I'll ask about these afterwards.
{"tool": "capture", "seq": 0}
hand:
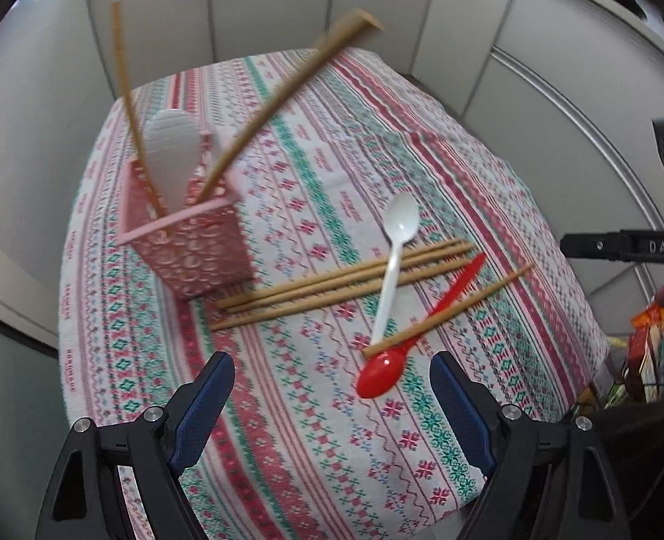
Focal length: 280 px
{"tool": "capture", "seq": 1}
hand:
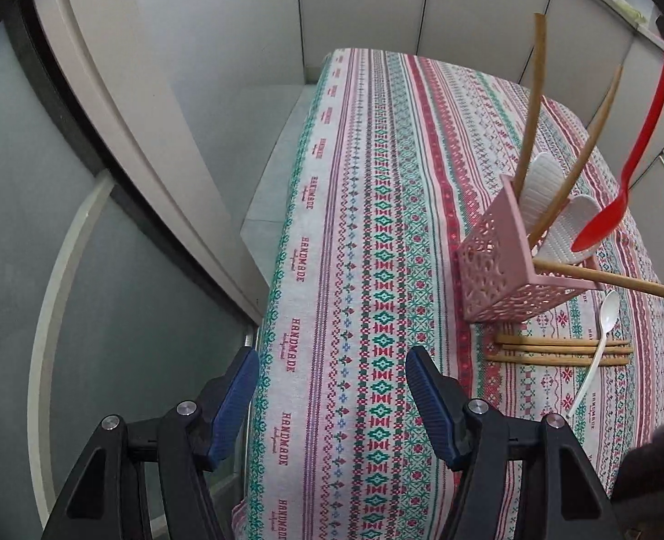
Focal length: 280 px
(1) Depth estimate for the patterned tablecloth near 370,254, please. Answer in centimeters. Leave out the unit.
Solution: 23.7
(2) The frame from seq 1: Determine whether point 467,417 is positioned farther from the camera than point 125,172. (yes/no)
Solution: No.
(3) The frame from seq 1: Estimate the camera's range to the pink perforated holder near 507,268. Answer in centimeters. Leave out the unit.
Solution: 15.0
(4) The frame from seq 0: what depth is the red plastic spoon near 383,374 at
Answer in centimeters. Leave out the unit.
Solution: 19.7
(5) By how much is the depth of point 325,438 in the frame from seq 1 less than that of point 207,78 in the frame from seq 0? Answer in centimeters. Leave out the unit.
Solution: 23.5
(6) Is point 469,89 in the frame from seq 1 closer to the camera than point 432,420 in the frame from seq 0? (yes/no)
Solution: No.
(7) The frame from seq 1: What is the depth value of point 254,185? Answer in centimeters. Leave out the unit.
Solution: 67.7
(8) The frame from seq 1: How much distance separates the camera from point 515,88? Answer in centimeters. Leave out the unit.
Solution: 41.1
